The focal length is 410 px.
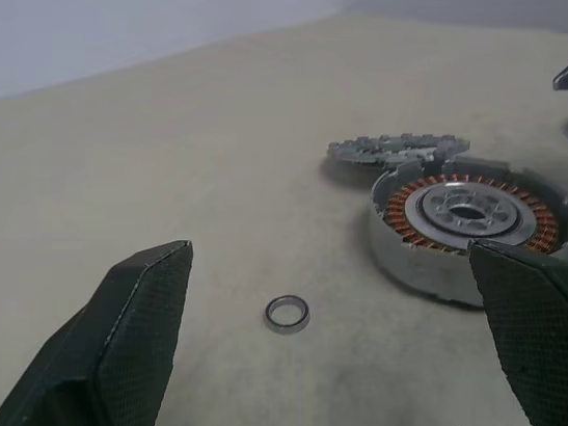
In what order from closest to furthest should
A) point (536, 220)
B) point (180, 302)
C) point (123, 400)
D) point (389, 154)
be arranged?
point (123, 400) < point (180, 302) < point (536, 220) < point (389, 154)

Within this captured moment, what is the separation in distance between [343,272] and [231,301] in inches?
2.15

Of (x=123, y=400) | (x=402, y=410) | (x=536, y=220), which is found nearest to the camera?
(x=123, y=400)

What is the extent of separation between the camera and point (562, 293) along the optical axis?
0.068 metres

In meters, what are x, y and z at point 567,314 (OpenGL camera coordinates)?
(0.046, -0.017, -0.066)

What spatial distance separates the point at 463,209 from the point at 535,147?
0.128 m

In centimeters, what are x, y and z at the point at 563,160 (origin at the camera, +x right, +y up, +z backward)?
(18.6, 3.5, -26.9)

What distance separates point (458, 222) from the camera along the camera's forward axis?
0.190 meters

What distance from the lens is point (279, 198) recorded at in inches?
10.06

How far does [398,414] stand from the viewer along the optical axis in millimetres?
136

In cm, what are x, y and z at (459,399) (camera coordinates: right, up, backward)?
(6.1, -6.5, -13.9)

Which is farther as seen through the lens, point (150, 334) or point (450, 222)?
point (450, 222)

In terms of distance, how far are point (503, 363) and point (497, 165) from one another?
0.536 ft

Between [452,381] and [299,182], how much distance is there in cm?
15.7

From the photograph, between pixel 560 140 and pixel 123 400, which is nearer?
pixel 123 400

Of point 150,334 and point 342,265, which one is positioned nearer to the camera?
point 150,334

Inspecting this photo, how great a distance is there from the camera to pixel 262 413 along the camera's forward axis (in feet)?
0.460

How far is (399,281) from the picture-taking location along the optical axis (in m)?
0.189

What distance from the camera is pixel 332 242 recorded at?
21.5 centimetres

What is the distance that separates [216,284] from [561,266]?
15.0 cm

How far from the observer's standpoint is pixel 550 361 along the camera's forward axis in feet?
0.230

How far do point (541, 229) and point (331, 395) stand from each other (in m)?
0.122

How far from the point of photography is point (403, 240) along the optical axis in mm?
183
